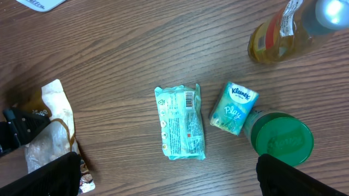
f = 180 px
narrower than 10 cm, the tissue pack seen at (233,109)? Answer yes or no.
yes
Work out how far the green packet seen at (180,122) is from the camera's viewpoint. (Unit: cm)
The distance between the lens and the green packet seen at (180,122) is 29.3 cm.
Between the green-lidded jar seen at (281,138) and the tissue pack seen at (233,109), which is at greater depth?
Looking at the green-lidded jar seen at (281,138) and the tissue pack seen at (233,109), the one further back is the tissue pack.
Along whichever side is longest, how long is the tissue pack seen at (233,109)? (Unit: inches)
At its longest, the tissue pack seen at (233,109) measures roughly 2.9 in.
